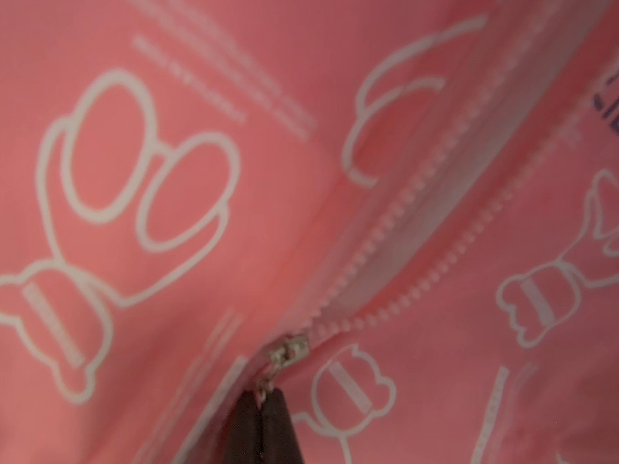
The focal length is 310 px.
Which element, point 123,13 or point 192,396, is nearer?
point 123,13

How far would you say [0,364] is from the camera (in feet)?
0.21

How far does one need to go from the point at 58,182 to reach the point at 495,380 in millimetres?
158

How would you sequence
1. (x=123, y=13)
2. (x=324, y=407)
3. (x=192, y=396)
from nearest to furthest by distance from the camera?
(x=123, y=13), (x=192, y=396), (x=324, y=407)

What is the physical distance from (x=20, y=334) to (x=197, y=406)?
5.0 cm

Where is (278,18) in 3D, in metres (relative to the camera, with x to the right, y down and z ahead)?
(-0.007, -0.043, 0.067)

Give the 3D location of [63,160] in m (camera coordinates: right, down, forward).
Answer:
(-0.053, -0.015, 0.058)

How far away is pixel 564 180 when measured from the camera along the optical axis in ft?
0.38

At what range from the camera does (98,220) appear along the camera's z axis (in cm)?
6.5

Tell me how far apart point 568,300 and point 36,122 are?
0.571 feet

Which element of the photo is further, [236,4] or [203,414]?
[203,414]

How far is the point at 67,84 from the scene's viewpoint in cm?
5.5

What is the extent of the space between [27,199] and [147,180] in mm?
26

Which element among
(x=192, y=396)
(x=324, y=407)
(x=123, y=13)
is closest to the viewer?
(x=123, y=13)

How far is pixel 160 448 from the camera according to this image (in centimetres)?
8.5

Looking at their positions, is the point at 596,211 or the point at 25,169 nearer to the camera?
the point at 25,169

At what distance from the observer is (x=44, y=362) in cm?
6.9

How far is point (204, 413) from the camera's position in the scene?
0.09 meters

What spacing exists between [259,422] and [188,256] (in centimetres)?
4.6

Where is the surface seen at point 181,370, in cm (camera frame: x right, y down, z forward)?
(-3.8, 3.8, 8.5)

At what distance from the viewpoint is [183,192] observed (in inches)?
2.80

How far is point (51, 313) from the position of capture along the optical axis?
2.61 inches

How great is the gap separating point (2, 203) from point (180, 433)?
74 mm
